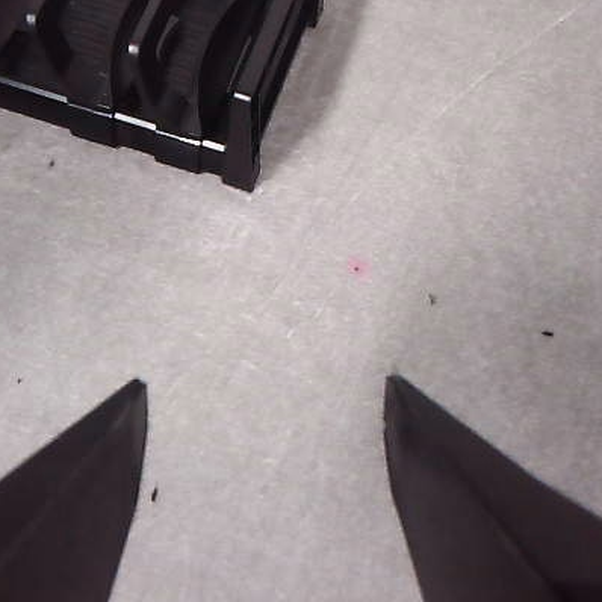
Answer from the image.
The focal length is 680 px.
Q: What's the planar correction from the current tool axis to the dark rack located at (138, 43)?
[1] 5 centimeters to the right and 5 centimeters down
[2] 5 centimeters to the left and 5 centimeters up
[3] 5 centimeters to the left and 5 centimeters down
[4] 5 centimeters to the right and 5 centimeters up
A: [2] 5 centimeters to the left and 5 centimeters up
Q: From the fingertips, how far forward (along the gripper axis) is the dark rack?
[1] 13 centimeters
[2] 18 centimeters
A: [2] 18 centimeters
